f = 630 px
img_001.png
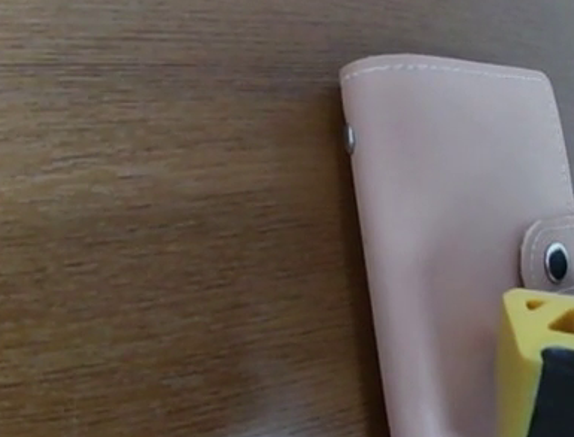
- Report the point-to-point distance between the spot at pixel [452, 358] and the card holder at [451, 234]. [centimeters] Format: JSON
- {"estimate_cm": 2.8}
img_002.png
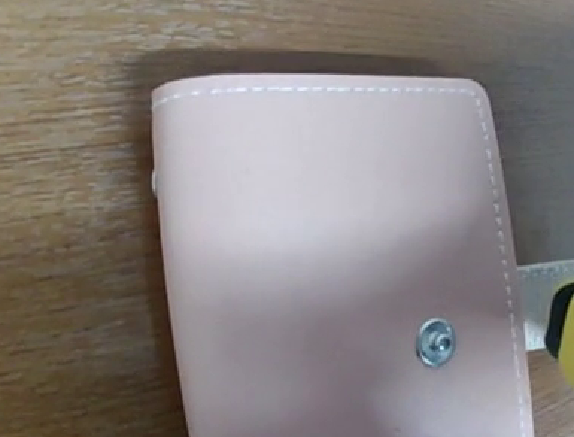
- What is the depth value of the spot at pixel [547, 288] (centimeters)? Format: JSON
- {"estimate_cm": 13.4}
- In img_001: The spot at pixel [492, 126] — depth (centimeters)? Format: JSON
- {"estimate_cm": 14.7}
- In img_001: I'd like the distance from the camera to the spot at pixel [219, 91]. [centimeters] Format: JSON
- {"estimate_cm": 13.2}
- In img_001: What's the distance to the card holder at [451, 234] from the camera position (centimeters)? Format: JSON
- {"estimate_cm": 13.7}
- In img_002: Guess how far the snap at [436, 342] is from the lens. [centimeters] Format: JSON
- {"estimate_cm": 11.3}
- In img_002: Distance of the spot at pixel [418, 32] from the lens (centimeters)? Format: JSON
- {"estimate_cm": 14.5}
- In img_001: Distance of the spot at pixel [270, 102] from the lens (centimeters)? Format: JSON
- {"estimate_cm": 13.7}
